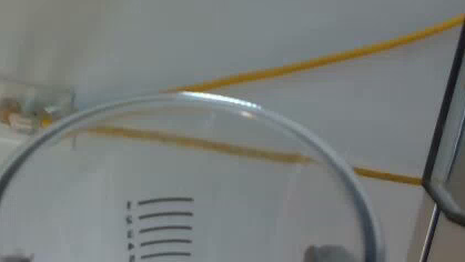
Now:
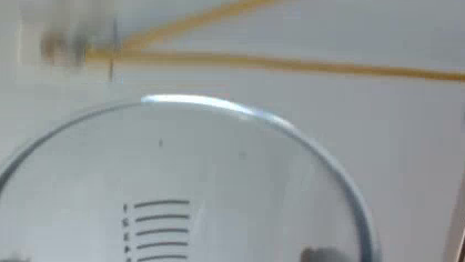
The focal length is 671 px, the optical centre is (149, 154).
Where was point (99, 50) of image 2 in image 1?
[54, 120]
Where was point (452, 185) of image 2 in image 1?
out of view
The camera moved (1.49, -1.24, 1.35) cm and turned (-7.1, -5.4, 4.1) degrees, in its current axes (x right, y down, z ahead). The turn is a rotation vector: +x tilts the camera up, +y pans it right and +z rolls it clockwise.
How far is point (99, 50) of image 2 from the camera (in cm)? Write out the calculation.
Same point in image 1: (54, 120)
Lens distortion: small
Without the rotation = (54, 120) rotated by (7.1, 5.4, -4.1) degrees = (112, 41)
Shift in x = 112 - 99 = 13 px
Pixels from centre = 112 - 149 = -37 px
Depth = (focal length × move right - pixels from centre × move ahead) / shift = (671 × 1.49 - (-37) × 1.35) / 13 = (999.79 - (-49.95)) / 13 = 1049.74 / 13 = 80.7 cm
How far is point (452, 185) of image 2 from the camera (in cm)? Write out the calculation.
Same point in image 1: out of view, so can't triangulate
Depth by eye ≈ 93.2 cm
